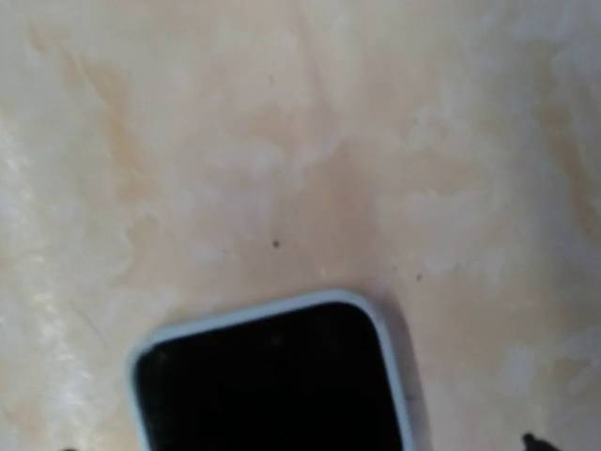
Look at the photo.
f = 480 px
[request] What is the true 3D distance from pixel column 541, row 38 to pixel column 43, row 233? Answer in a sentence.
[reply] The direct distance between pixel column 541, row 38 and pixel column 43, row 233 works out to 175 mm.
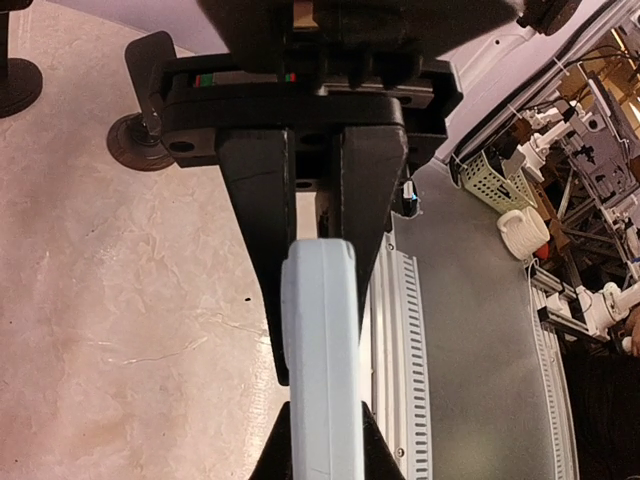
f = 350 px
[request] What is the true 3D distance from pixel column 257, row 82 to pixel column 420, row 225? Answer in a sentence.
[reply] The direct distance between pixel column 257, row 82 and pixel column 420, row 225 works out to 516 mm.
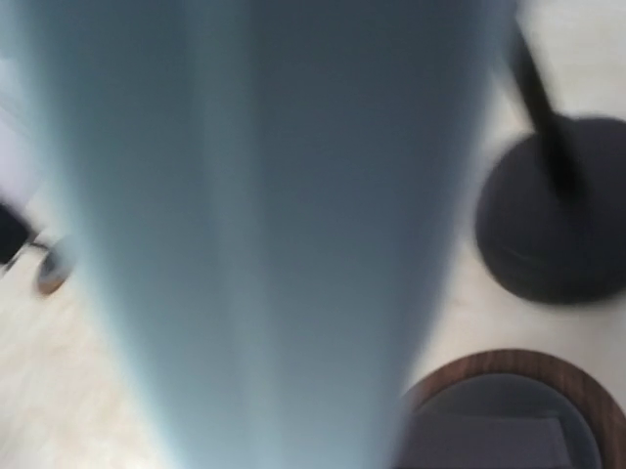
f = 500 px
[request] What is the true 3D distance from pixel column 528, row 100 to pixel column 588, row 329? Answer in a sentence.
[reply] The direct distance between pixel column 528, row 100 and pixel column 588, row 329 works out to 104 mm.
